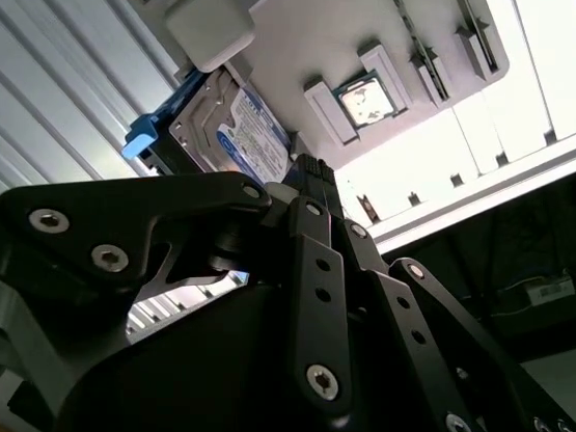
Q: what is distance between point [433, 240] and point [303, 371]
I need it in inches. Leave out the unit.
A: 53.9
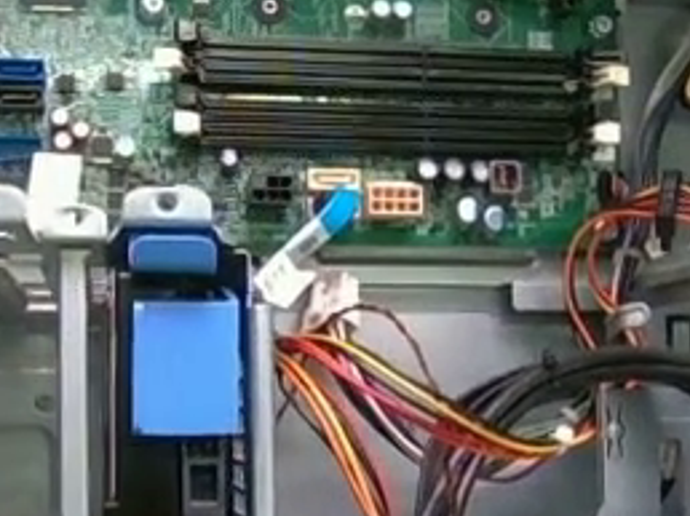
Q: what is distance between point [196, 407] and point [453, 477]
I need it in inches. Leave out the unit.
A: 5.2
